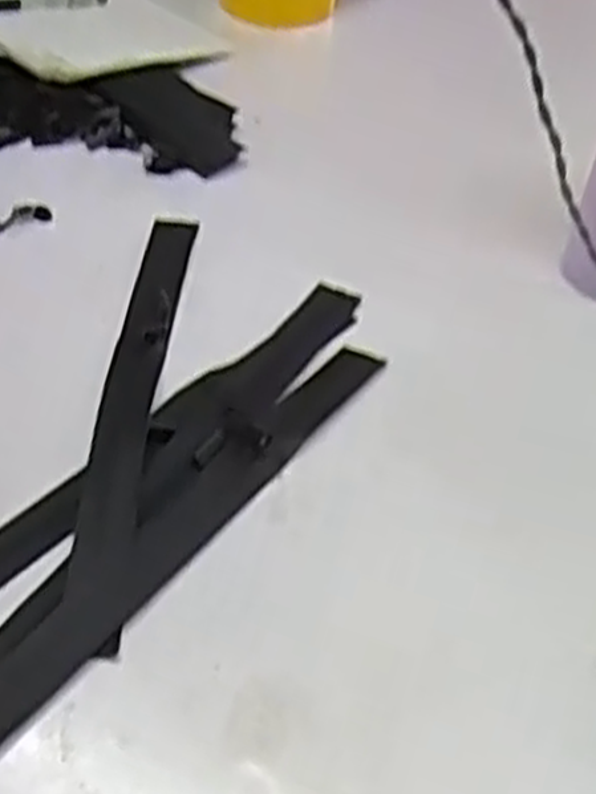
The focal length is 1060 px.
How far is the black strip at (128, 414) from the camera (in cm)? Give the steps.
Edge pixels: (167, 219), (91, 592)
Real size: about 21.9 cm
Size in pixels = sqrt((167 - 91)^2 + (592 - 219)^2) = 381 px
Distance = focal length * real size / size in pixels = 1060 * 21.9 / 381 = 60.9 cm
